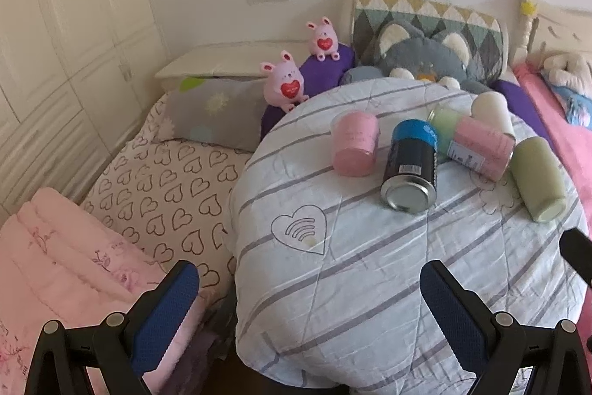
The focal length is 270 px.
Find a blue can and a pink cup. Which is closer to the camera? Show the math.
Blue can: pixel (408, 188), depth ≈ 26.8 cm
Pink cup: pixel (355, 130), depth ≈ 32.0 cm
Comparison: 26.8 < 32.0
Closer: blue can
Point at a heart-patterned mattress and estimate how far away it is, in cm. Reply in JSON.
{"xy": [331, 308], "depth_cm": 23.7}
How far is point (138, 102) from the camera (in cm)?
154.8
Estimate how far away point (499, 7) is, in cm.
75.9
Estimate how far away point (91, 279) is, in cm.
46.2
